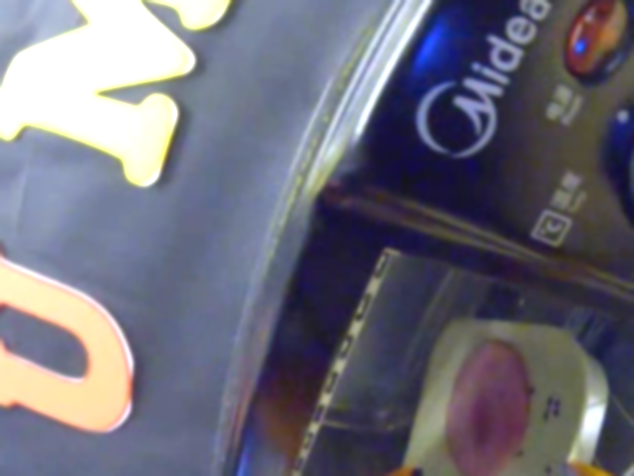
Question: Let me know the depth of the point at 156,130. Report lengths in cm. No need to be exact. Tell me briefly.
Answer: Depth: 54 cm.

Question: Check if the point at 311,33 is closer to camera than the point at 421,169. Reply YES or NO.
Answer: NO

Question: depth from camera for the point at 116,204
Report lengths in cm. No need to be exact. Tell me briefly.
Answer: Around 57 cm.

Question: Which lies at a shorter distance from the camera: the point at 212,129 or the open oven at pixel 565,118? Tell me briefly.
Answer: The open oven at pixel 565,118 sits closer.

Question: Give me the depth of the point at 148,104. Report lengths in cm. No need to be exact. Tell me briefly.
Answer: 53 cm or so.

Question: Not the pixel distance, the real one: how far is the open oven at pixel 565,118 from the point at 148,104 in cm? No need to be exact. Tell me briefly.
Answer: That's roughly 55 cm.

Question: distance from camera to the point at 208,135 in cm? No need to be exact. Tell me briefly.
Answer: It's about 54 cm away.

